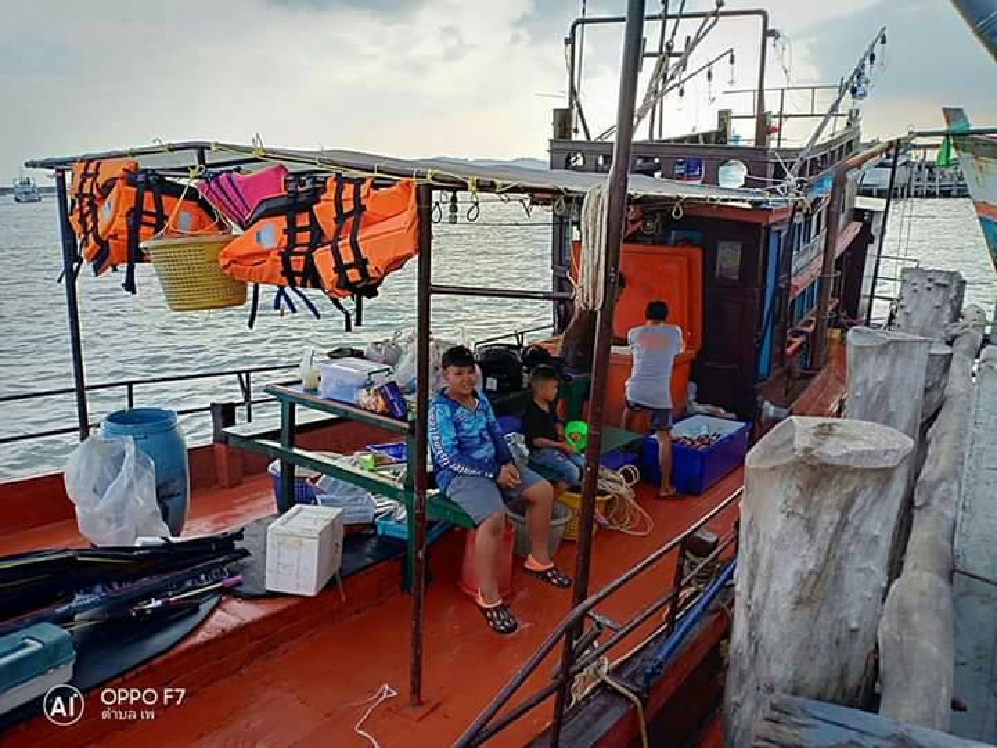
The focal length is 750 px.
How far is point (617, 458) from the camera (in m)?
5.832
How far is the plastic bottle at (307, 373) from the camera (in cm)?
460.2
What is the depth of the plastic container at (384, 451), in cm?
500.0
